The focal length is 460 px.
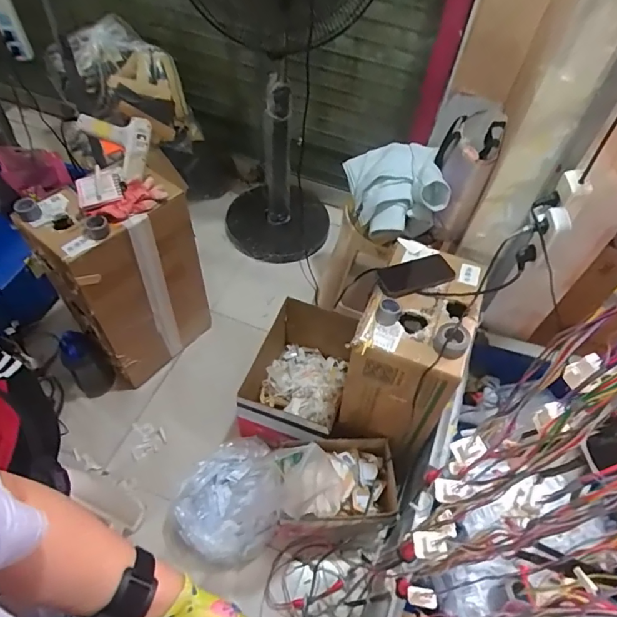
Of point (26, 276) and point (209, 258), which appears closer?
point (26, 276)

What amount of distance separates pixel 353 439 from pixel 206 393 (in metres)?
0.50

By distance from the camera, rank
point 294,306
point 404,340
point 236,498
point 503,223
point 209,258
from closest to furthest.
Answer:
point 404,340 → point 503,223 → point 236,498 → point 294,306 → point 209,258

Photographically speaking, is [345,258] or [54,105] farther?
[54,105]

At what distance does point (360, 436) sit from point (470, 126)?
2.744 ft

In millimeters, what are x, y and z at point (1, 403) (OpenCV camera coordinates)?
(-482, 149, 723)

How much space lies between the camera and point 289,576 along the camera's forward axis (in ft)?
3.76

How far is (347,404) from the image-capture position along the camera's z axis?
1.09 meters

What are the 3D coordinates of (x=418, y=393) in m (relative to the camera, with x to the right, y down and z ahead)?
(0.221, 0.170, 0.924)

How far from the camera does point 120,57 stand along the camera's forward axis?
171.7cm

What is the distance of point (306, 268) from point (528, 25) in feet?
3.30

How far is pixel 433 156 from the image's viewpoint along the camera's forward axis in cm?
121.6

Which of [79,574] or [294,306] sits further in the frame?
[294,306]

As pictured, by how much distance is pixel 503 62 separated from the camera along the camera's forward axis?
4.168 ft

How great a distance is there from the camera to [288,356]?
146.8cm

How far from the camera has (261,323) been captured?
5.172ft

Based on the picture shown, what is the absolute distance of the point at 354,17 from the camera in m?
1.22

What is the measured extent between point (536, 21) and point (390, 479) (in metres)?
1.23

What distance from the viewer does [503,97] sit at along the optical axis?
4.359 feet

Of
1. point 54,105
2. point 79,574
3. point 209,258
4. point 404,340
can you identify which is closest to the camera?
point 79,574

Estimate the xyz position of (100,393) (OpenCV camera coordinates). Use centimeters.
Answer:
(-64.6, 26.3, 142.8)

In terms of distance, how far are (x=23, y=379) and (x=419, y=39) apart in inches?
66.75

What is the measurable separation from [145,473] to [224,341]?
460mm
